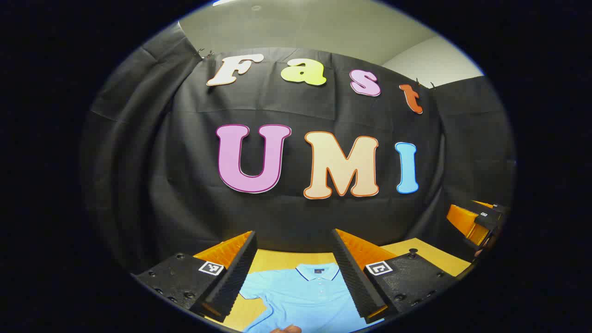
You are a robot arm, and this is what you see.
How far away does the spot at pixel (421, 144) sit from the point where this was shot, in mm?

561

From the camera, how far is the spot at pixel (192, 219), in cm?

52.8

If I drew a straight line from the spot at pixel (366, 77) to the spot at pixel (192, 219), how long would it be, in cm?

120.6

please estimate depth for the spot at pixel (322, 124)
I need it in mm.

562

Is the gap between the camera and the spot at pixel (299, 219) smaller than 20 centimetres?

no

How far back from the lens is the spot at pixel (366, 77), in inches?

23.3

